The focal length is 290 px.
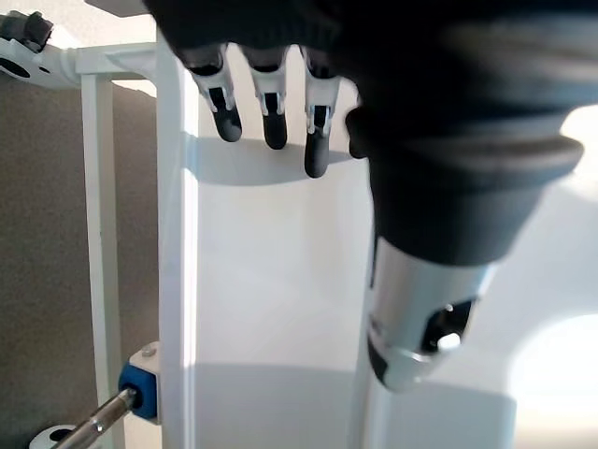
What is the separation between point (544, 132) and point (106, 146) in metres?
0.530

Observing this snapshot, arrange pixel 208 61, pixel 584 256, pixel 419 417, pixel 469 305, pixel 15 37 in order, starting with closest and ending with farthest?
pixel 469 305 < pixel 208 61 < pixel 584 256 < pixel 419 417 < pixel 15 37

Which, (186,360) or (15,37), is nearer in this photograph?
(186,360)

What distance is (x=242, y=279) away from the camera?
18.2cm

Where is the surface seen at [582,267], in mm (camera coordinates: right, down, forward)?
(142, 13, 150)

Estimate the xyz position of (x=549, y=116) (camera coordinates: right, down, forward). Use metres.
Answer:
(0.040, -0.020, 0.047)

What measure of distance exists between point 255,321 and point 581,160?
194 mm

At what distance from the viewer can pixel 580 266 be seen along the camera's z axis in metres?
0.150

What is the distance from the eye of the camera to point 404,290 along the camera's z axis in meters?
0.069

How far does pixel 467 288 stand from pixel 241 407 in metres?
0.181

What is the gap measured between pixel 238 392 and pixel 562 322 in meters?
0.193

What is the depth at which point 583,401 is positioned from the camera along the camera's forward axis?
0.523 ft

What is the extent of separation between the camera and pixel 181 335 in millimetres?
193

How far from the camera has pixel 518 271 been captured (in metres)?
0.154

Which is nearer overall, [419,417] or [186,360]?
[419,417]

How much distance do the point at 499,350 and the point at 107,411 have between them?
340 millimetres

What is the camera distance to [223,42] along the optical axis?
0.225 feet

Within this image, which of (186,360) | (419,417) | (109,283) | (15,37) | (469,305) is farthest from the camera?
(109,283)

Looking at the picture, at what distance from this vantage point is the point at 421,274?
0.065m

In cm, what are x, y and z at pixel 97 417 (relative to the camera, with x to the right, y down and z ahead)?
(-19.9, 16.9, 28.1)

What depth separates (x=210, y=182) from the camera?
0.177 meters

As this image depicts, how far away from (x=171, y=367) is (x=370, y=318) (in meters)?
0.177
